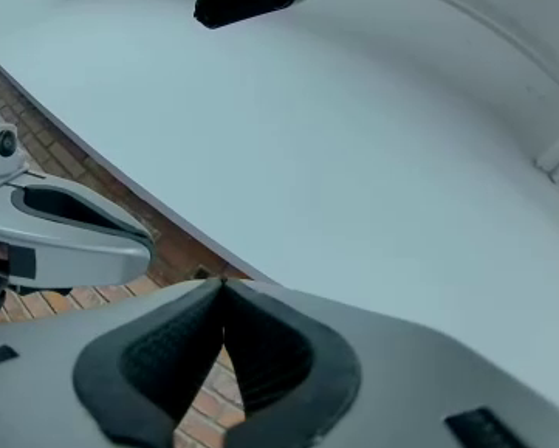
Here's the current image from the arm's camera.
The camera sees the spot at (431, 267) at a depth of 63.2 cm.
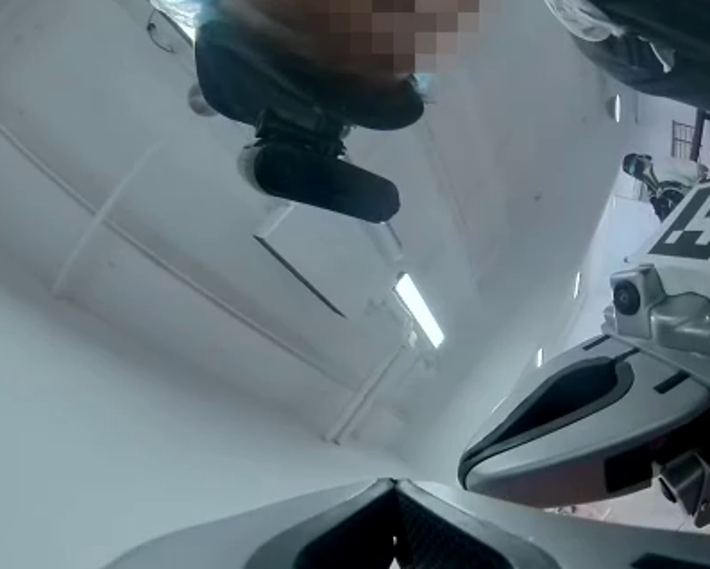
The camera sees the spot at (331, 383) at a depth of 247.5 cm.
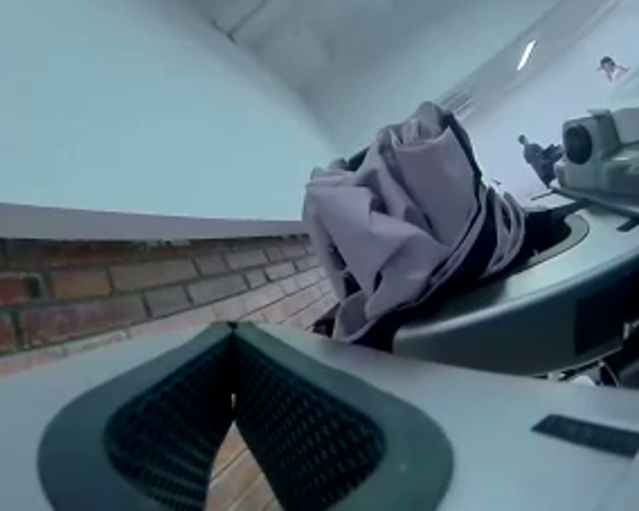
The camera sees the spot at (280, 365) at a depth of 9.0 cm.
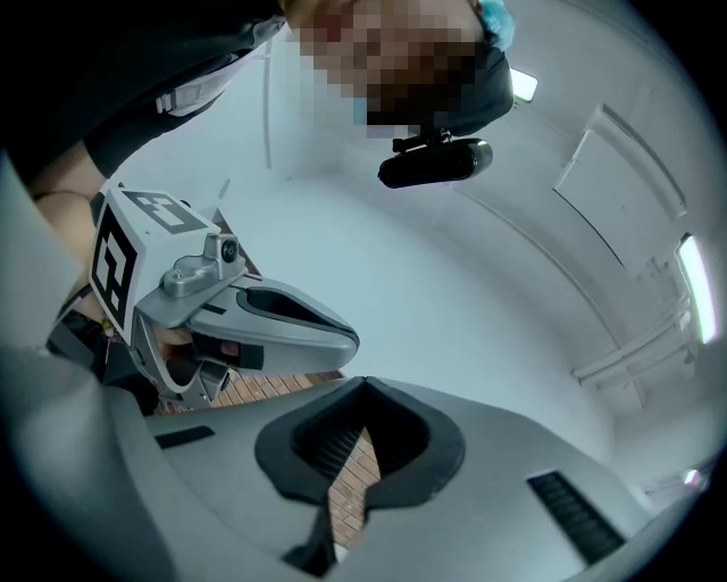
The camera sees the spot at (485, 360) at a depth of 95.0 cm.
